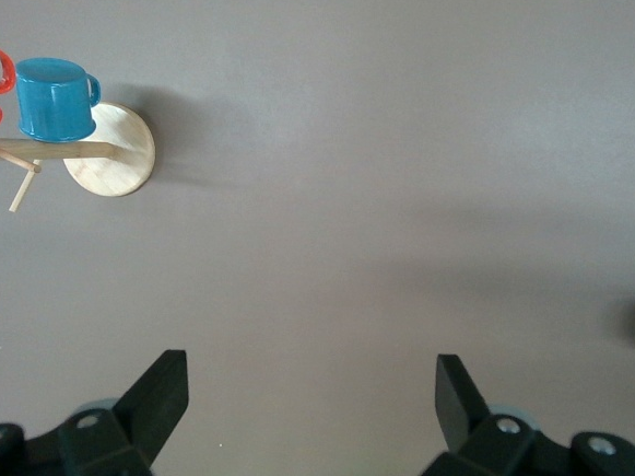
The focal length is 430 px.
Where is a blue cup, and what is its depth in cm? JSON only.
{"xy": [57, 93], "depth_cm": 43.1}
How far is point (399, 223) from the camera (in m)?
0.602
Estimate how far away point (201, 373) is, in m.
0.646
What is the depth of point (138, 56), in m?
0.574
